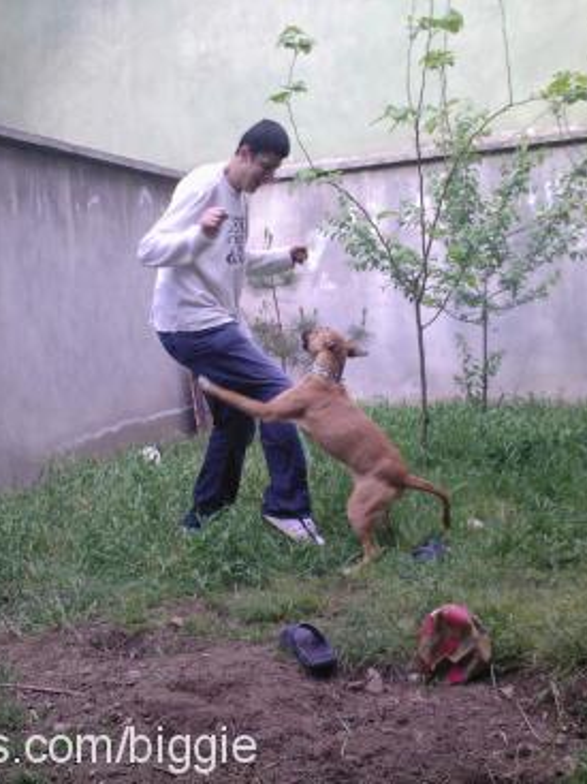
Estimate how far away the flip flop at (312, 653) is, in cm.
350.6
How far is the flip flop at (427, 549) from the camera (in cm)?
443.8
